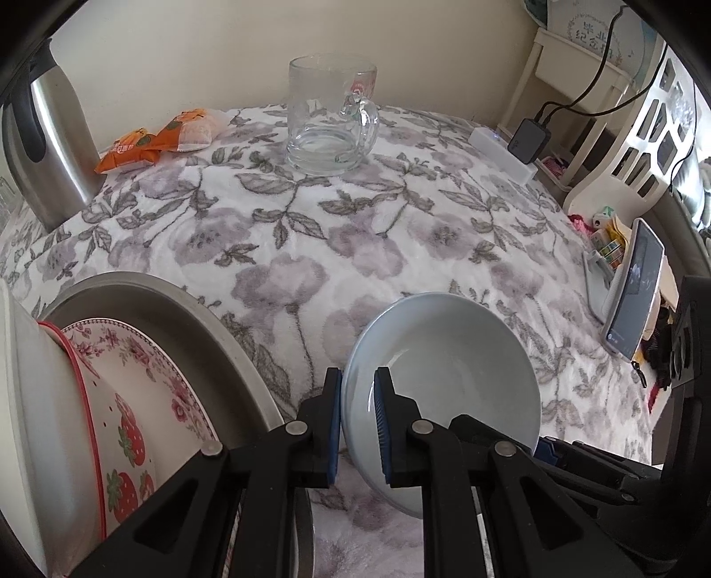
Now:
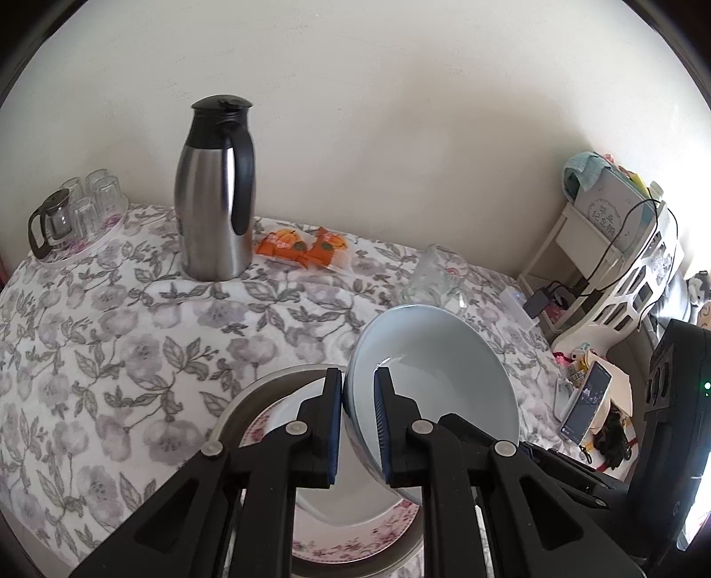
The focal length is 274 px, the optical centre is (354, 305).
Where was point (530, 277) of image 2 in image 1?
[512, 123]
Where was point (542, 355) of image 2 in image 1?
[553, 218]
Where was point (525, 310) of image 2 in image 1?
[513, 153]
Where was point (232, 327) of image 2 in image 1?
[65, 269]
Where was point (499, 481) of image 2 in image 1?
on the gripper
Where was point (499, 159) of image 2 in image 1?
out of view
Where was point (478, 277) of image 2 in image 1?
[433, 121]
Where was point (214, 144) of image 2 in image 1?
out of view
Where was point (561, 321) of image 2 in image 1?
[569, 174]
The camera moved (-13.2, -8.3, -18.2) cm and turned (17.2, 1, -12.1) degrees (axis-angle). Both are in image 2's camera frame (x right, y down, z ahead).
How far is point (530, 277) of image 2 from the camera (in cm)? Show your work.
Same point in image 1: (512, 123)
Lens distortion: too large to triangulate
Depth by eye ≈ 71.0 cm
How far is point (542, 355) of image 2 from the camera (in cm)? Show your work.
Same point in image 1: (553, 218)
Lens distortion: too large to triangulate
Depth by eye ≈ 50.4 cm
